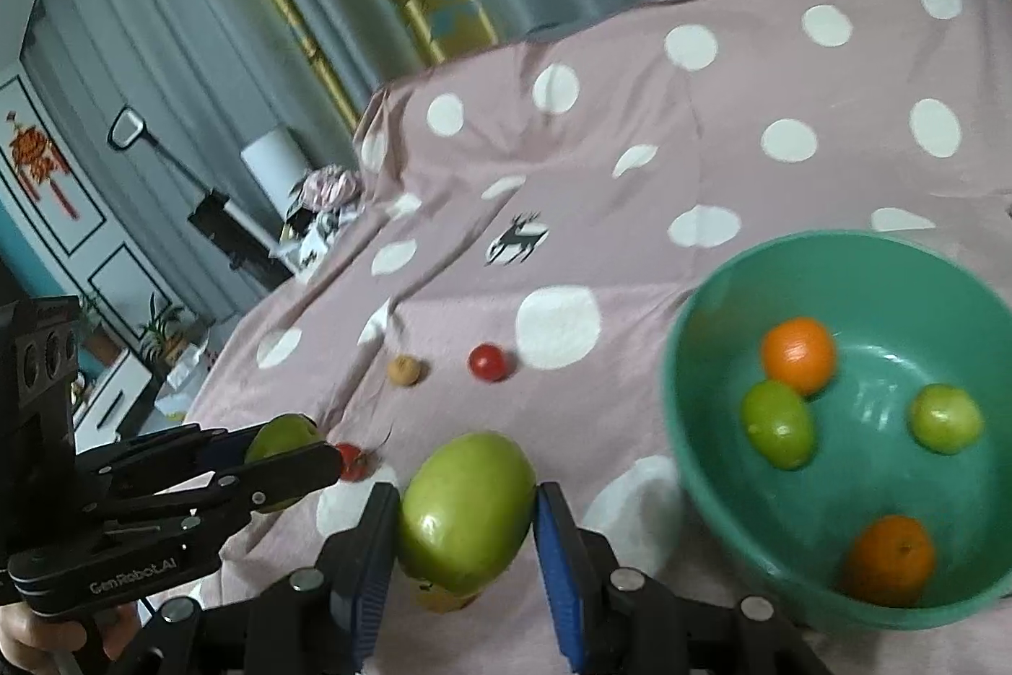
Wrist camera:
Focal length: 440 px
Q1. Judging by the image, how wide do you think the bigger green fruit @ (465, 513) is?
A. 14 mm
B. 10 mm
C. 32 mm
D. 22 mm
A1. C

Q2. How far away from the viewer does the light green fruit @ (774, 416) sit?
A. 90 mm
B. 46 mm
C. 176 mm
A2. C

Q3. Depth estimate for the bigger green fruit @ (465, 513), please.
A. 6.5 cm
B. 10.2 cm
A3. B

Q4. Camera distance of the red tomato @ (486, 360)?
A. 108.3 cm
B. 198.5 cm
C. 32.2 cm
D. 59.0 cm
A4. C

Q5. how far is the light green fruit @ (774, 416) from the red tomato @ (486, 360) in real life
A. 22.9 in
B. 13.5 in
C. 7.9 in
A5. C

